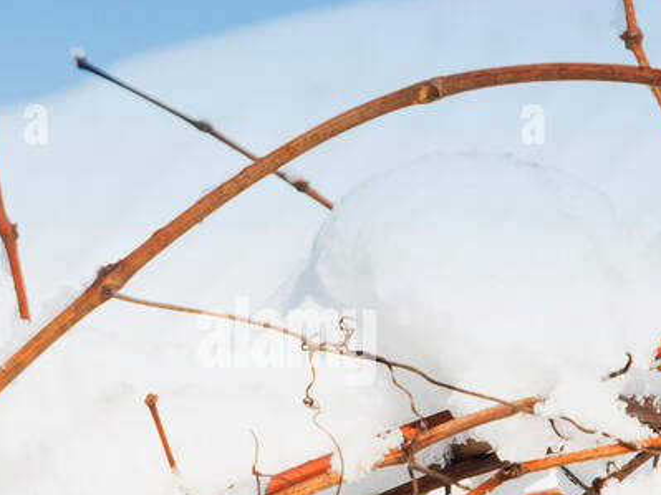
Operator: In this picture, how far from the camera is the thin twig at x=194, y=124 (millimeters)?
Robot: Looks like 679 mm.
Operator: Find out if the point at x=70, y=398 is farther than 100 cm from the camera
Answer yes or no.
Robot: No
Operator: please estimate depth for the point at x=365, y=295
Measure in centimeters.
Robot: Close to 66.0 cm.
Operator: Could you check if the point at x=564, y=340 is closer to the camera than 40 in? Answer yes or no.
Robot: Yes
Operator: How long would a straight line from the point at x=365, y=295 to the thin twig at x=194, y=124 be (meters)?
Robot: Just about 0.084 m.
